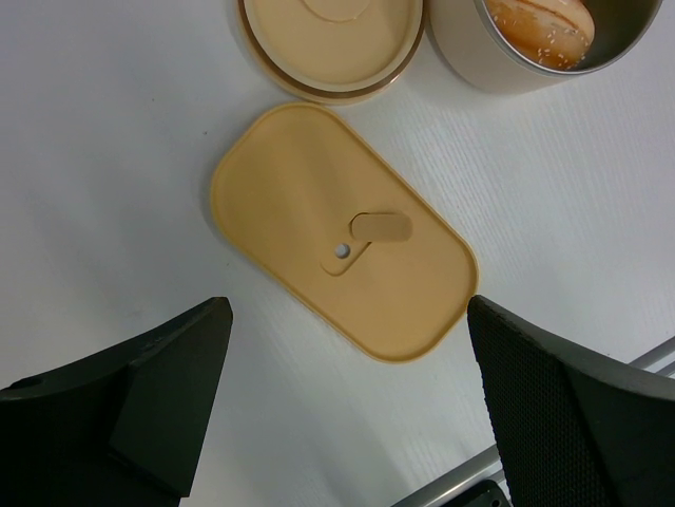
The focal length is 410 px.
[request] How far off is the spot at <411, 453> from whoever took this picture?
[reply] Approximately 30.8 cm.
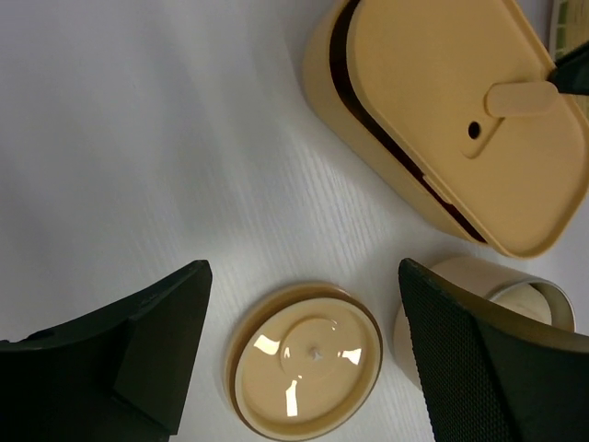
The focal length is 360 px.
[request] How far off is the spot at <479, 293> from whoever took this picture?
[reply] Approximately 22.7 cm.
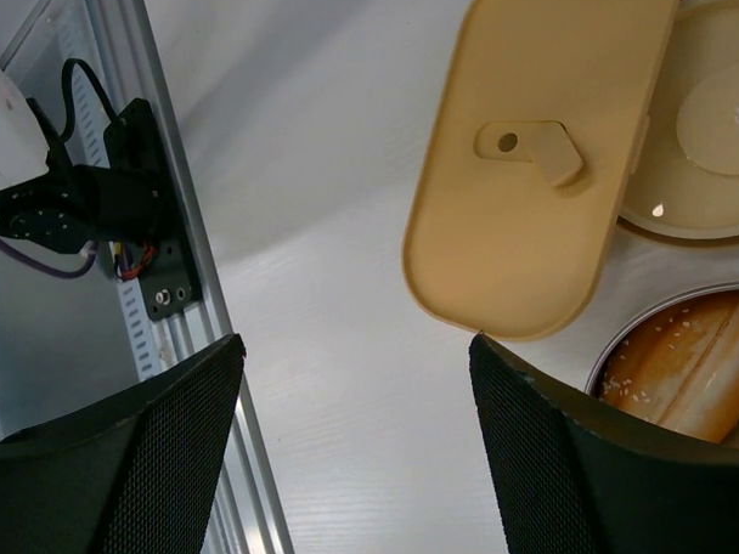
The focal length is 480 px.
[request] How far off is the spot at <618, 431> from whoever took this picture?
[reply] Approximately 7.8 cm.
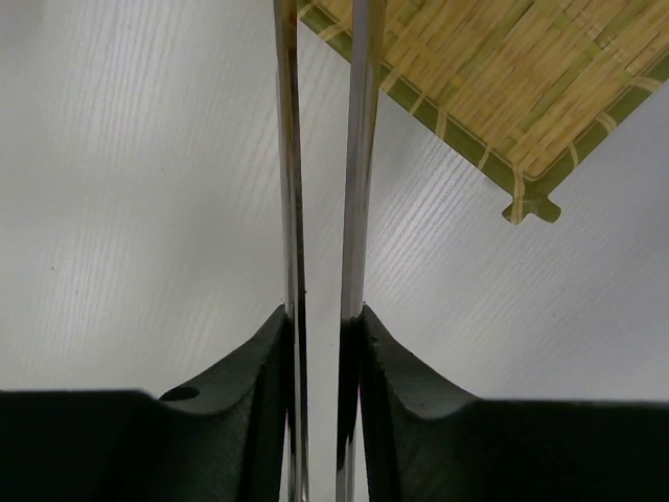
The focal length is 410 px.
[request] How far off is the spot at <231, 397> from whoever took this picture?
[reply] Approximately 6.8 cm.
